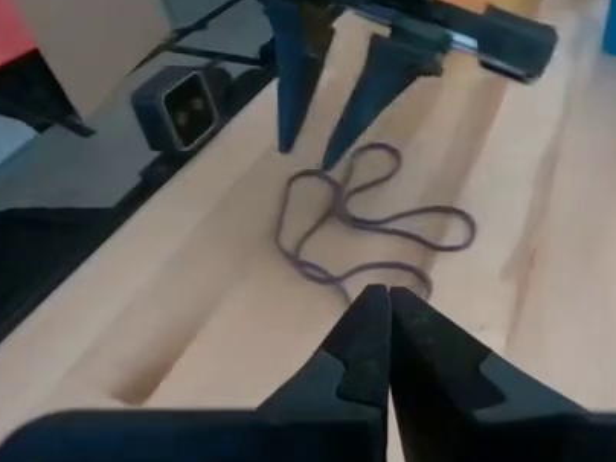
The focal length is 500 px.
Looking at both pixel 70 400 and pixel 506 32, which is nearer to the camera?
pixel 506 32

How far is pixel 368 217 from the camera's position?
0.938 ft

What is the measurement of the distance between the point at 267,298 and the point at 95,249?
0.114m

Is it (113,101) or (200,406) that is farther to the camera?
(113,101)

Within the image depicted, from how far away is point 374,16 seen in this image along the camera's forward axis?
231 mm

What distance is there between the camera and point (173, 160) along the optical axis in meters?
0.344

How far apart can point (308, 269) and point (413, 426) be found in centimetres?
18.5

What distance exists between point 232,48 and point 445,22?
2.303 m

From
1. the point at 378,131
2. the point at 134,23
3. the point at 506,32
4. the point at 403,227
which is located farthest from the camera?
the point at 134,23

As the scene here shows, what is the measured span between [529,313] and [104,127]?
2.019 meters

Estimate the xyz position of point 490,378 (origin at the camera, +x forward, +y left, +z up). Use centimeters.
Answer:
(6.4, -2.4, -2.0)

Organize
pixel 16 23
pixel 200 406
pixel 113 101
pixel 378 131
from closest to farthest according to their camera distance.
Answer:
pixel 200 406 < pixel 378 131 < pixel 16 23 < pixel 113 101

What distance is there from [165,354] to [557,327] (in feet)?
0.602

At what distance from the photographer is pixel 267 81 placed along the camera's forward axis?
0.414m

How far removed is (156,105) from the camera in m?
0.314

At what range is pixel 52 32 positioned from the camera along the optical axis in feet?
6.406

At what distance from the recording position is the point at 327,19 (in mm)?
254

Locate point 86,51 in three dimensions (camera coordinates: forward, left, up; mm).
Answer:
(2102, 918, 749)

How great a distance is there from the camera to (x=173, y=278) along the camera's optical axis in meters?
0.273

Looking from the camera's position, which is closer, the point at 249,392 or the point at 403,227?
the point at 249,392

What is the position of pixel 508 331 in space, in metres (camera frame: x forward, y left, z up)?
(0.221, -0.092, -0.046)

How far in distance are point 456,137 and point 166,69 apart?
200 mm

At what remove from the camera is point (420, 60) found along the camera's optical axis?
215mm
